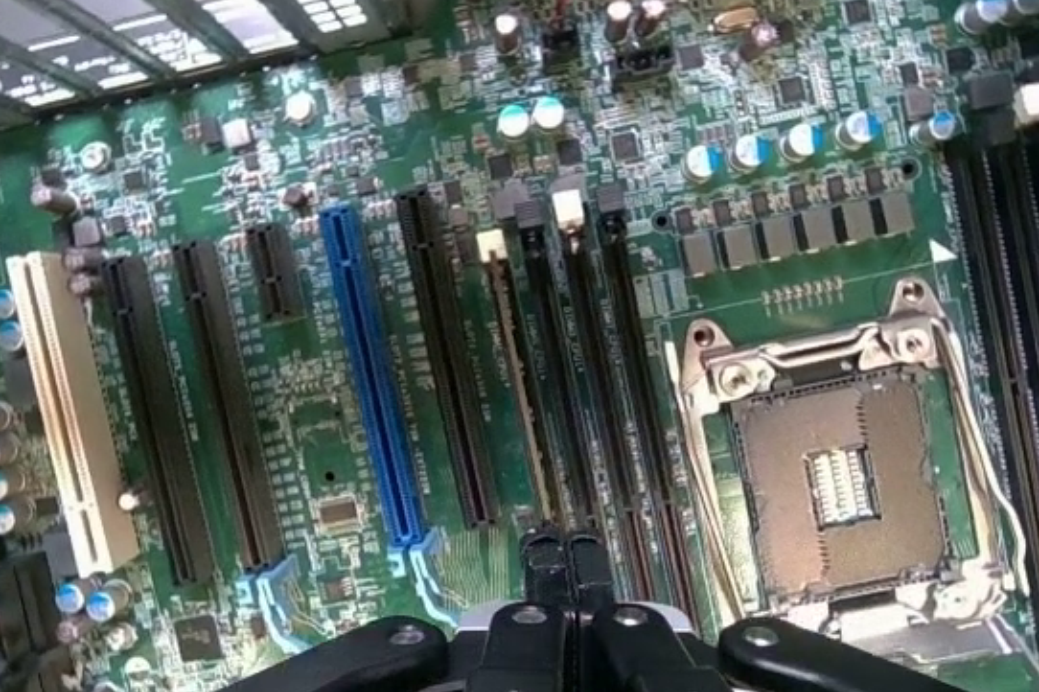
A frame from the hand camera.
In the real world, how wide is the open processor socket? Answer in a sentence.
The width across the open processor socket works out to 7.5 centimeters.
What is the distance between the motherboard at column 294, row 434 and the ram at column 516, row 378, measured point to point? Answer in a sentence.
A string stretched from the motherboard to the ram would measure 6.3 centimeters.
